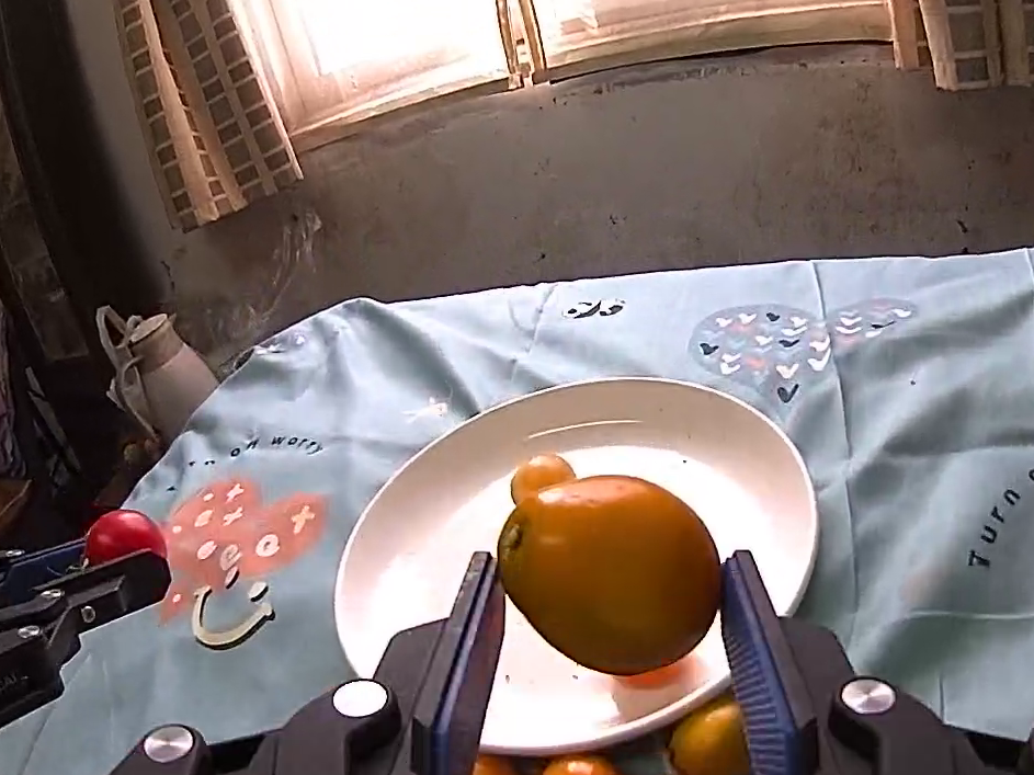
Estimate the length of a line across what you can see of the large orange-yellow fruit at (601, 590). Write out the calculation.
Actual size: about 3.5 cm
Endpoints: (581, 665), (633, 477)
Size in pixels = sqrt((633 - 581)^2 + (665 - 477)^2) = 195 px
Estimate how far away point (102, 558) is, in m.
0.178
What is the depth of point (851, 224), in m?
1.001
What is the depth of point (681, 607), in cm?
10.9
